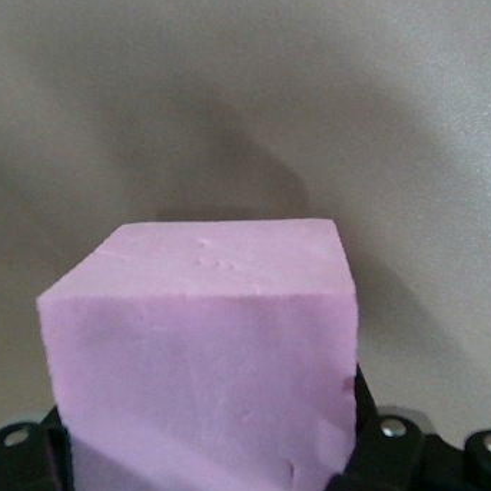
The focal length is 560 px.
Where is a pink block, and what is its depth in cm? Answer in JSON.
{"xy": [199, 339], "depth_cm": 10.7}
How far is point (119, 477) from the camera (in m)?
0.114
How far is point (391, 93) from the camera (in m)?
0.186
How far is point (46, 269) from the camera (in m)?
0.217
